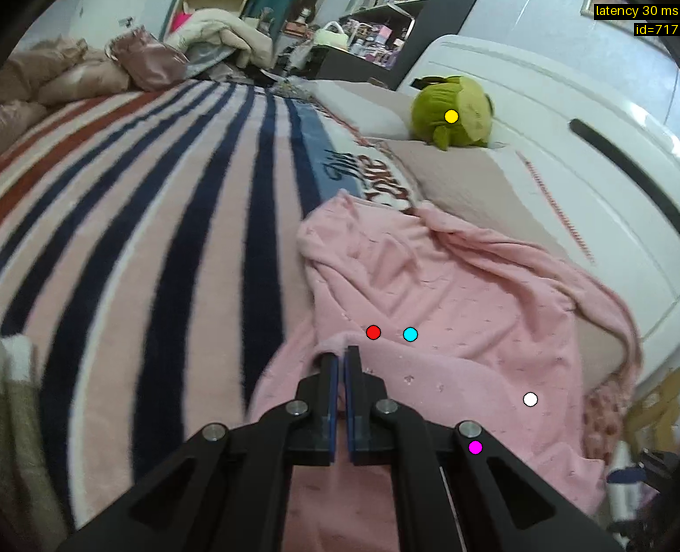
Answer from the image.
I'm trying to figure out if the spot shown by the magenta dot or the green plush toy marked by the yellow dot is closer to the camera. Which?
Looks like the spot shown by the magenta dot.
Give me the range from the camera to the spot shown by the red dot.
The spot shown by the red dot sits about 7 inches away.
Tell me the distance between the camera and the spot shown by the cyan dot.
About 8 inches.
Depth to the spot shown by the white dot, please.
The spot shown by the white dot sits about 7 inches away.
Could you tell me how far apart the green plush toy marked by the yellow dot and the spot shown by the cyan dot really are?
Roughly 22 inches.
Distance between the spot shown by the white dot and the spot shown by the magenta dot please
Roughly 7 inches in a straight line.
